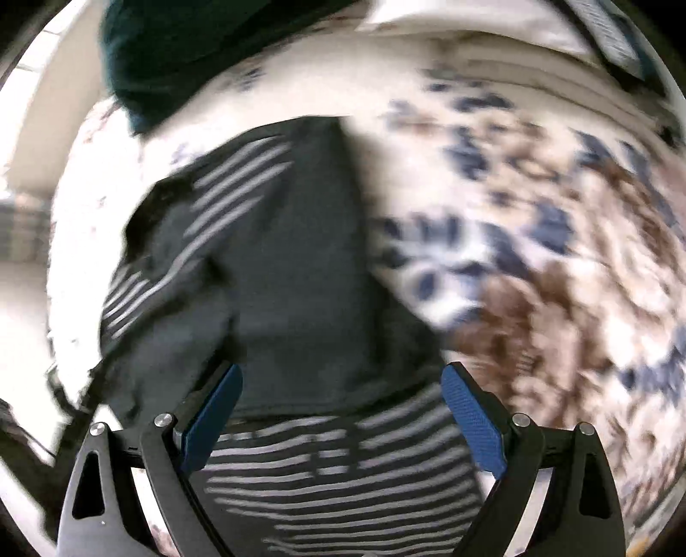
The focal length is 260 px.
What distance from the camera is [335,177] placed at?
0.593 feet

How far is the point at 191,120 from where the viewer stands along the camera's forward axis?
0.821 feet

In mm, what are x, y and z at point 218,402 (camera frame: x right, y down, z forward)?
(-42, 43, 82)

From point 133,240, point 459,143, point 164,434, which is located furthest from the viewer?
point 133,240

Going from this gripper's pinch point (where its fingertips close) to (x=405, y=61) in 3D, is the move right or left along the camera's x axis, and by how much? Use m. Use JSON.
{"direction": "right", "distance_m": 0.064}

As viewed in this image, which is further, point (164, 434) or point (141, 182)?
point (141, 182)

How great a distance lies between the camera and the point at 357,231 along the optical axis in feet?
0.58

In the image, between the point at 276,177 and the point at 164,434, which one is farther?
the point at 276,177

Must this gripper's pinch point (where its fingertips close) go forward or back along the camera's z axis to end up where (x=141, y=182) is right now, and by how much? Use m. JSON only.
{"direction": "forward", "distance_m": 0.145}

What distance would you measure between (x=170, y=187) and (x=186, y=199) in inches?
1.45

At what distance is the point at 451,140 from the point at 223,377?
214mm

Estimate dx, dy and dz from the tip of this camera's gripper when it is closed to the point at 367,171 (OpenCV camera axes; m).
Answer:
(0.023, -0.123, 0.062)

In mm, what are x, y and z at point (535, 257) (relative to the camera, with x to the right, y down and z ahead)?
(140, -18, 147)

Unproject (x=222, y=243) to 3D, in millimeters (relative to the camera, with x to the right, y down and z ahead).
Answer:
(-94, -34, 204)

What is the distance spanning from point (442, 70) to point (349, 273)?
20.5 centimetres

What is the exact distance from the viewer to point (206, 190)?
8.58 inches

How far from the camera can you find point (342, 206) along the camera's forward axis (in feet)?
0.58

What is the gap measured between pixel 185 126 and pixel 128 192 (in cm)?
14.0

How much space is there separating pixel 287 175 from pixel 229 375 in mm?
150

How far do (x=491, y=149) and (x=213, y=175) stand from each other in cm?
24.0

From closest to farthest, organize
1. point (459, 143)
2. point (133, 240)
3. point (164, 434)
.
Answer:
point (164, 434) → point (459, 143) → point (133, 240)

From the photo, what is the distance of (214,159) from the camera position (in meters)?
0.21

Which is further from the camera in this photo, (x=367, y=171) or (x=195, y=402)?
(x=367, y=171)

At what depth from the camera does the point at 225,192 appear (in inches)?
8.18

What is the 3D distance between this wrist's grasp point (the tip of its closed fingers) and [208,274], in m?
0.14

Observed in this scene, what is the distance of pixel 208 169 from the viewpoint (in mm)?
217

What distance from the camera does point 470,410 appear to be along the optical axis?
0.249 feet
